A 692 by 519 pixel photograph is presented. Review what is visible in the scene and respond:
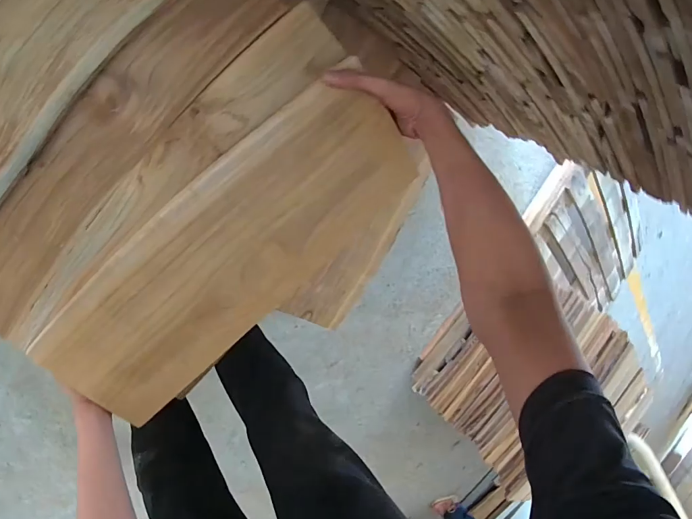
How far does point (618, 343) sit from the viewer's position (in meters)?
0.856

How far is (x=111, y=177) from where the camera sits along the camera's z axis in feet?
1.213

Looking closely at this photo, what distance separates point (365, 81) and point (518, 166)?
99.4 cm

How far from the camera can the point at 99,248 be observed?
14.70 inches

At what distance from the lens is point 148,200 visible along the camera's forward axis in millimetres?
381

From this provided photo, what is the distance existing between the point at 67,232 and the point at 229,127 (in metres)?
0.203

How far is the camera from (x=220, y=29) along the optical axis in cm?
36.7

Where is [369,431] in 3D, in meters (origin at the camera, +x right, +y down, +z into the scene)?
(0.098, 0.622, 1.421)

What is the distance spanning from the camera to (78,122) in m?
0.332

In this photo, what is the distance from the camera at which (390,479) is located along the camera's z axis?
1727mm

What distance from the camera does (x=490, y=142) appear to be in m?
1.165

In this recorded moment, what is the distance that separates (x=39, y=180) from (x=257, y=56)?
10.14 inches

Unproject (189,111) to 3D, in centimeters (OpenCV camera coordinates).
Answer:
(-14.9, -15.0, 37.3)

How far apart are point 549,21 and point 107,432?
658mm

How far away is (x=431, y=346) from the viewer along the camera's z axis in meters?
1.331

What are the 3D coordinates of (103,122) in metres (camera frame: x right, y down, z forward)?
(-0.233, -0.143, 0.346)

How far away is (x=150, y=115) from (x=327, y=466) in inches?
17.89

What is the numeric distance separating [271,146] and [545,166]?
3.875 feet
